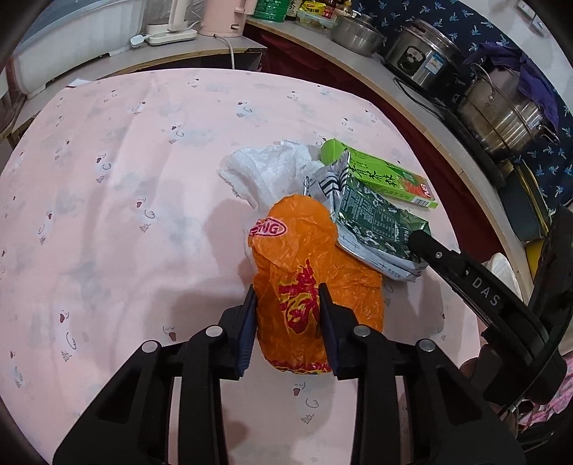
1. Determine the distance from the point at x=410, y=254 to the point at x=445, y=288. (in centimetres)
9.9
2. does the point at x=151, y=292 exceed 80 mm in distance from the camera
yep
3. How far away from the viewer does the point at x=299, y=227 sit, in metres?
0.110
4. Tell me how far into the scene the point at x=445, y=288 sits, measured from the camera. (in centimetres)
19.9
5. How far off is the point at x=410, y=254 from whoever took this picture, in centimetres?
16.0
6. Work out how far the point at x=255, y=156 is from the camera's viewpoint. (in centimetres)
19.2
